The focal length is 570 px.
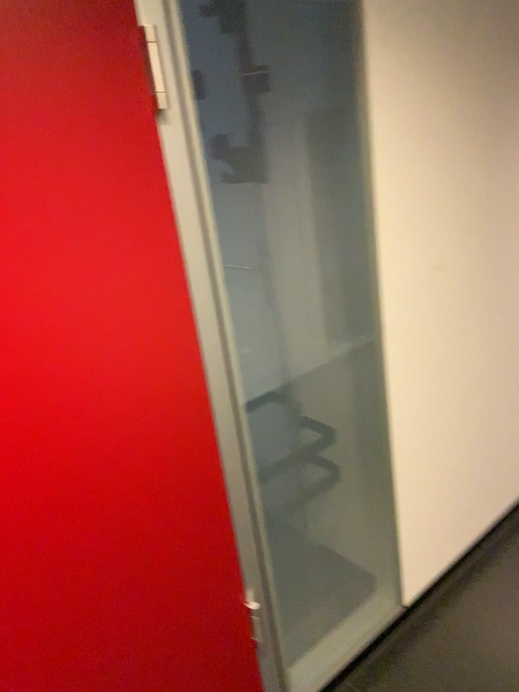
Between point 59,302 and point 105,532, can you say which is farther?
point 105,532

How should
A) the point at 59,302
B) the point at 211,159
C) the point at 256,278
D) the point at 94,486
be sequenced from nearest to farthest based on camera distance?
the point at 59,302 < the point at 94,486 < the point at 211,159 < the point at 256,278

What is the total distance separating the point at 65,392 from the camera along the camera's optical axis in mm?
914

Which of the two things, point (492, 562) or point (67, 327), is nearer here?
point (67, 327)

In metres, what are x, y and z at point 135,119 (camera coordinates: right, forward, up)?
(-0.20, 0.91, 0.35)

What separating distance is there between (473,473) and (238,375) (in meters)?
0.86

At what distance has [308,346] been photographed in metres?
1.70

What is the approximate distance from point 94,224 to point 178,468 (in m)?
0.47

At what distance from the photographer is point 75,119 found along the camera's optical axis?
85cm

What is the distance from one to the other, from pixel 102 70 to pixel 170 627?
1.03 m

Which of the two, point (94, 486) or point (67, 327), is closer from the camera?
point (67, 327)

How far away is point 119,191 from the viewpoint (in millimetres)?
912

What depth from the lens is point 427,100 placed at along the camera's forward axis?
4.63ft

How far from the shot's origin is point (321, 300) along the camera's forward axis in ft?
5.27

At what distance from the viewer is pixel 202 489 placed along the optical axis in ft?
3.68

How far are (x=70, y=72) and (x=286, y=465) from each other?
89 cm

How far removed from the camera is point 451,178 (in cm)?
154

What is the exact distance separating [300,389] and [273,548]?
42cm

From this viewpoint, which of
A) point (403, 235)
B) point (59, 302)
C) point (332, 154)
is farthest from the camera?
point (403, 235)

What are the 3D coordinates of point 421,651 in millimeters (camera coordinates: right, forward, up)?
(465, 1633, -891)

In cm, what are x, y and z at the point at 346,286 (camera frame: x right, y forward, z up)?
(22, 146, 13)

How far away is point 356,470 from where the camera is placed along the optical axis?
5.19ft

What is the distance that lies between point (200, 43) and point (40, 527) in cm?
144
